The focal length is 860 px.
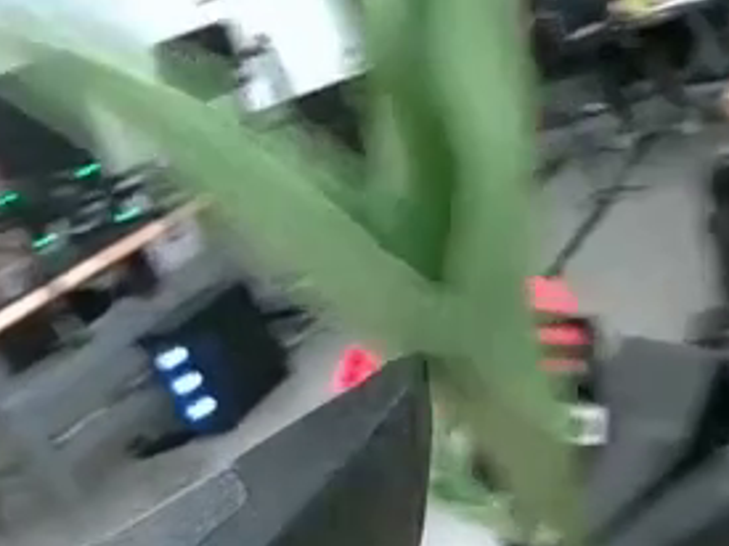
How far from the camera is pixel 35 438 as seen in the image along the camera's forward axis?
3435 mm

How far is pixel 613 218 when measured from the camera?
3.902 m

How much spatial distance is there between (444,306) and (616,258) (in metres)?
3.532

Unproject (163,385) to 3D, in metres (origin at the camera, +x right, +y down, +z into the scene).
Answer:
(-0.774, 0.449, 3.687)

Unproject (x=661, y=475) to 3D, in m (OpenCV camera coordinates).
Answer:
(0.061, 0.042, 0.168)

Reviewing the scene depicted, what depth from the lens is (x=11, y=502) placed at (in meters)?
3.782

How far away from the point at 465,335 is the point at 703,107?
4.820 m

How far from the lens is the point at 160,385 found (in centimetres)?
370.4

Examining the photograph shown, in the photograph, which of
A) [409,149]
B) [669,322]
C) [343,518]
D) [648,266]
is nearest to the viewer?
[343,518]

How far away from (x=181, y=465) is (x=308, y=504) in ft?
11.851

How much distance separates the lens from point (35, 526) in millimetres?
3579

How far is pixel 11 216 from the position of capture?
3934mm

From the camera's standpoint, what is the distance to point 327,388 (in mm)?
3630

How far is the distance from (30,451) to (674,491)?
353.1 centimetres

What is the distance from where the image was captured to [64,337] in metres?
3.694

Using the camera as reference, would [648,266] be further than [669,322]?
Yes

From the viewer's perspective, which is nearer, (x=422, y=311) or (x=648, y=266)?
(x=422, y=311)

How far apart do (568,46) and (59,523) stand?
322.2 cm

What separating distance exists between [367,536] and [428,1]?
55 mm

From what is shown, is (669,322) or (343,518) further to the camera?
(669,322)

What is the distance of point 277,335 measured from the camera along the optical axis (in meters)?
3.936

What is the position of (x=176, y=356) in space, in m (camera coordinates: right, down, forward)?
(-0.709, 0.326, 3.609)

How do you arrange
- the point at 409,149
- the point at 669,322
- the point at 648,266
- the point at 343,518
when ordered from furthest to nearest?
the point at 648,266
the point at 669,322
the point at 409,149
the point at 343,518
